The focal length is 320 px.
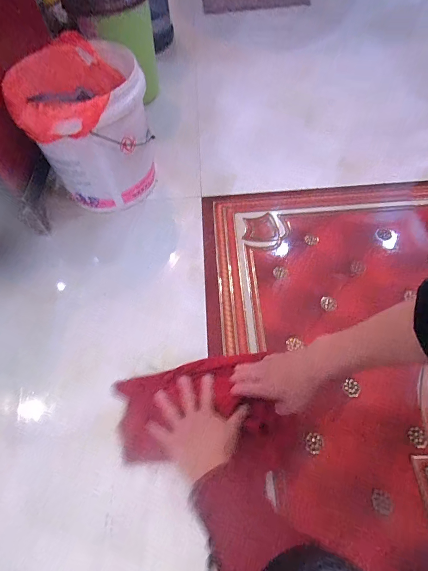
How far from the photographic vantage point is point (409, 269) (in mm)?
641

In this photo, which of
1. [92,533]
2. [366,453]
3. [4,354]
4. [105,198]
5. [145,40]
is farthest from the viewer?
[145,40]

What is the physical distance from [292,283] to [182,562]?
1.553ft

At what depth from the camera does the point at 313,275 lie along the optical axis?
2.115 ft

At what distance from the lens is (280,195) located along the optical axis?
778 millimetres

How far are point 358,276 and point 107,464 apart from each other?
56.0 centimetres

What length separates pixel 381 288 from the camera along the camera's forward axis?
24.67 inches

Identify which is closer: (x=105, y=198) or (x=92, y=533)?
(x=92, y=533)

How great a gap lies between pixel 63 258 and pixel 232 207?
0.404 metres

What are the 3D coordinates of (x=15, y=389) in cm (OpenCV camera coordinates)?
(-35.8, 18.9, 56.9)

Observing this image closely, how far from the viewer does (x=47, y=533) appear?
0.433 meters

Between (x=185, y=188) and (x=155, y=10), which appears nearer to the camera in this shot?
(x=185, y=188)

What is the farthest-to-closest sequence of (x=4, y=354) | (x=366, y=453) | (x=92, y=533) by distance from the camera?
1. (x=4, y=354)
2. (x=366, y=453)
3. (x=92, y=533)

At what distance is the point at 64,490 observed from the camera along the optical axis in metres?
0.461

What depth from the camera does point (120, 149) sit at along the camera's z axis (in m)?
0.629

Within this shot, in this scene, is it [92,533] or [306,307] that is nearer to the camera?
[92,533]

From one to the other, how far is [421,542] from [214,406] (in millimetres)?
319

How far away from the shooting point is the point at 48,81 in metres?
0.653

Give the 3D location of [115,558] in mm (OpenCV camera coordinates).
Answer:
(-131, 364, 421)

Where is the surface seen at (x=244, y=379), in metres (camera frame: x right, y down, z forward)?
(0.047, 0.145, 0.493)

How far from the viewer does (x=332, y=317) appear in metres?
0.598

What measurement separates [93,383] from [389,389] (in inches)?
19.66

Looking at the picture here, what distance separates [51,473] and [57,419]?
3.13 inches
